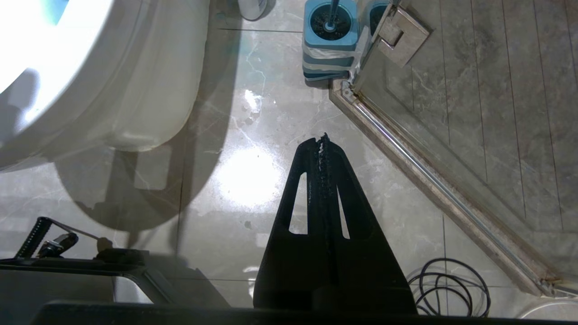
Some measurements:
- Which object, point (531, 256) or point (46, 135), has more distance to the camera?
- Point (531, 256).
- Which object, point (128, 33) or point (275, 109), has more distance to the camera?
- Point (275, 109).
- Which object, the floor at pixel (244, 180) or point (304, 32), has more distance to the camera?
- The floor at pixel (244, 180).
